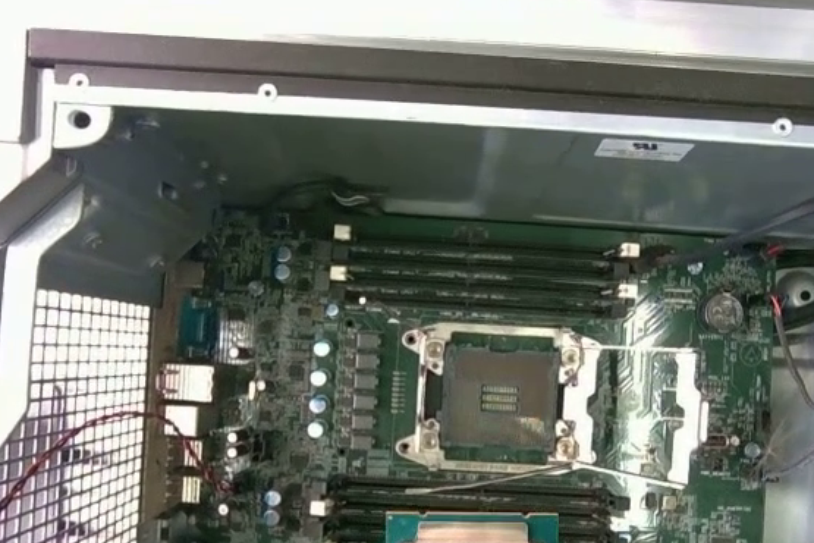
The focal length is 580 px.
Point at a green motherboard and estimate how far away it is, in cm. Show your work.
Location: (321, 313)
Edge pixels: (216, 430), (767, 430)
Size in pixels = 767 - 216 = 551 px
Actual size ≈ 28.4 cm
Depth = focal length * actual size / size in pixels = 580 * 28.4 / 551 = 29.9 cm
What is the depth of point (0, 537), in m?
0.18
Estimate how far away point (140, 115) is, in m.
0.17
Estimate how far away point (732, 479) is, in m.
0.30
